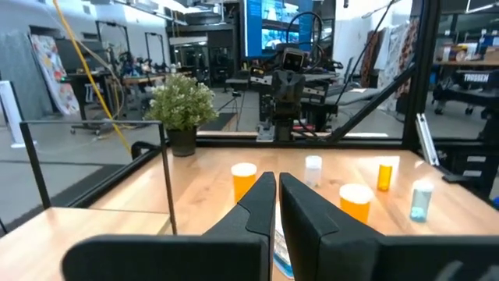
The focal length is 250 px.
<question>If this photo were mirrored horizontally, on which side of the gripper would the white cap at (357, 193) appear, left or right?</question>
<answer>left</answer>
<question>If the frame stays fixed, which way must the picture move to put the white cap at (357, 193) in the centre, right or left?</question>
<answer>left</answer>
